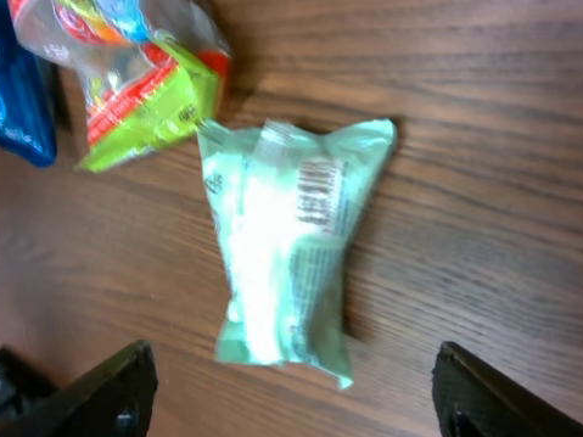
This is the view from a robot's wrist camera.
Does a tool sliding straight from the mint-green packet located at (289, 177) to the blue Oreo pack move toward the image's right edge?
(A) yes
(B) no
(B)

Would a small leftward step of the gripper, as seen by the wrist camera, shrink its side-to-side gap to the blue Oreo pack?
(A) yes
(B) no
(A)

